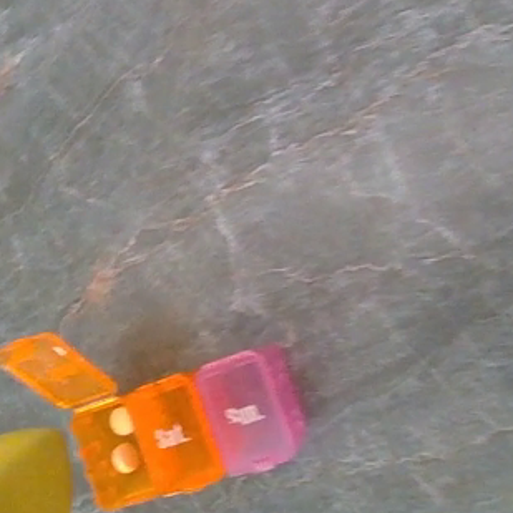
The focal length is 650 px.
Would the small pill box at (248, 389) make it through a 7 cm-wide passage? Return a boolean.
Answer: True
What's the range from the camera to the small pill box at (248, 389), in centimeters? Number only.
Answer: 22.4
